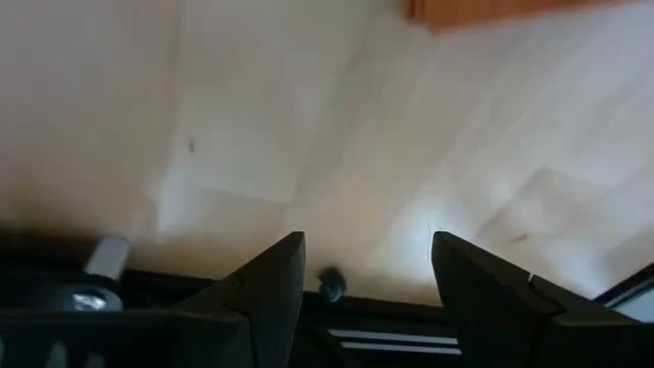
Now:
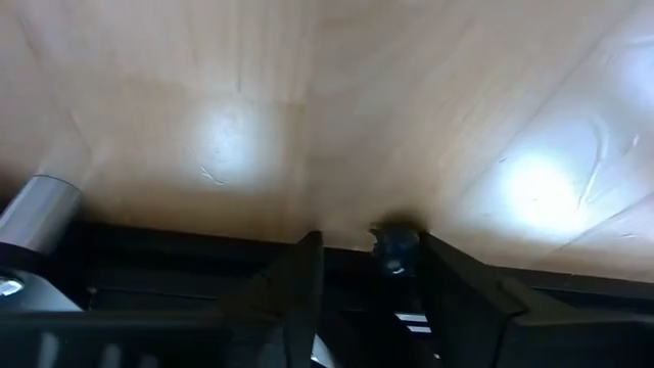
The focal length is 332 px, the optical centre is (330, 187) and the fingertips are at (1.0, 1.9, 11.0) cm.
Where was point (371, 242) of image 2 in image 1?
[317, 284]
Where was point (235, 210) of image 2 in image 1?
[231, 259]
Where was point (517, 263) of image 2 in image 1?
[399, 298]
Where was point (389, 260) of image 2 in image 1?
[328, 294]
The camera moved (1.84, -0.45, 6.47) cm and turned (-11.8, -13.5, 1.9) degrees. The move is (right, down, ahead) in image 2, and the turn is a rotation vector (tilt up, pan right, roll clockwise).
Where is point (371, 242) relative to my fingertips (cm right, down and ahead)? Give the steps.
In image 1: (317, 284)
Lens distortion: small
With the camera's turn undone = (317, 284) rotated by (11.8, 13.5, -1.9) degrees = (397, 213)
Shift in y = 213 - 242 = -29 px
Pixels from centre = 213 - 187 = 26 px
Depth = (focal length * move down - pixels from centre * move ahead) / shift = (332 * (-0.45) - 26 * 6.47) / (-29) = (-149.4 - 168.22) / (-29) = -317.62 / (-29) = 11.0 cm
Right of the camera = (x - centre x) * depth / focal length = (371 - 330) * 11.0 / 332 = 1.4 cm
Down from the camera = (y - centre y) * depth / focal length = (242 - 187) * 11.0 / 332 = 1.8 cm
Offset = (right, down, depth) - fingertips = (1.4, 1.8, 11.0) - (1.0, 1.9, 11.0) = (0.4, -0.1, 0.0) cm
Is that point where the fingertips would close? yes
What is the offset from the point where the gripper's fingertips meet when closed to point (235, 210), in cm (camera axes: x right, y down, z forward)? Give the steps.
In image 1: (231, 259)
Lens distortion: small
With the camera's turn undone = (231, 259) rotated by (11.8, 13.5, -1.9) degrees = (315, 190)
Shift in x = 315 - 235 = 80 px
Pixels from centre = 315 - 330 = -15 px
Depth = (focal length * move right - pixels from centre * move ahead) / shift = (332 * 1.84 - (-15) * 6.47) / 80 = (610.88 - (-97.05)) / 80 = 707.93 / 80 = 8.8 cm
Right of the camera = (x - centre x) * depth / focal length = (235 - 330) * 8.8 / 332 = -2.5 cm
Down from the camera = (y - centre y) * depth / focal length = (210 - 187) * 8.8 / 332 = 0.6 cm
Offset = (right, down, depth) - fingertips = (-2.5, 0.6, 8.8) - (1.0, 1.9, 11.0) = (-3.5, -1.3, -2.2) cm
Is that point where the fingertips would close? no
